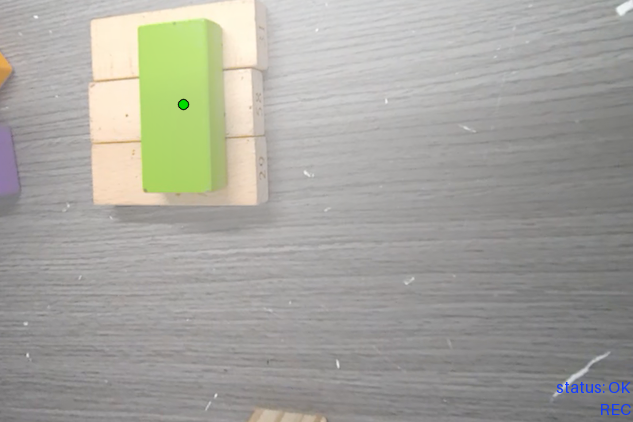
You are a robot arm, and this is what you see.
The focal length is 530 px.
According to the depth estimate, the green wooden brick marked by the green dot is 20 cm from the camera.
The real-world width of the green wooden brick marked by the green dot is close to 3 cm.
